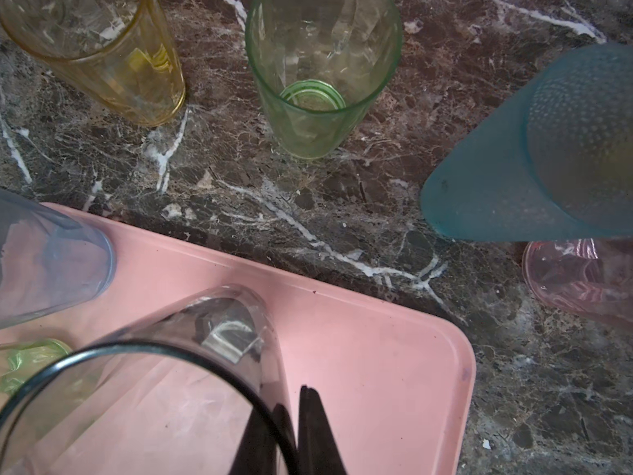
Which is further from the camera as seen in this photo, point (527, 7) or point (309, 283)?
point (527, 7)

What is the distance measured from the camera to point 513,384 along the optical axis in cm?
23.9

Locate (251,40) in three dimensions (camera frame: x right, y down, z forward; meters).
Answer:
(-0.035, -0.098, 0.147)

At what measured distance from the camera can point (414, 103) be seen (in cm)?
25.4

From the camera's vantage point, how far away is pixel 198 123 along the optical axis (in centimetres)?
22.9

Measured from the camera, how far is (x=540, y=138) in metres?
0.131

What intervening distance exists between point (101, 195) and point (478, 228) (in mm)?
285

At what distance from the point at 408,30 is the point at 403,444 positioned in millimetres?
324

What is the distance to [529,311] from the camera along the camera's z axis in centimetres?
24.7

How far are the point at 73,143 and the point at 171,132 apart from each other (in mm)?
84

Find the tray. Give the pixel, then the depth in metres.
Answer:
(362,362), 0.223 metres

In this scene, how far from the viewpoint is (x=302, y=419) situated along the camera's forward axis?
0.241 ft

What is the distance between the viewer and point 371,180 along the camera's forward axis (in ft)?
0.796

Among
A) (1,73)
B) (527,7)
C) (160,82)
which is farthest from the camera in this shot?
(527,7)

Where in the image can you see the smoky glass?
[227,328]

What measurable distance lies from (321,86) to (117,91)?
15.5cm

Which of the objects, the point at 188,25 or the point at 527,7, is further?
the point at 527,7

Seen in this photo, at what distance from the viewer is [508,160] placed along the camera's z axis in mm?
139

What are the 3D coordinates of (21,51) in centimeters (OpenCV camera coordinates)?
(-25.8, -15.3, 21.7)
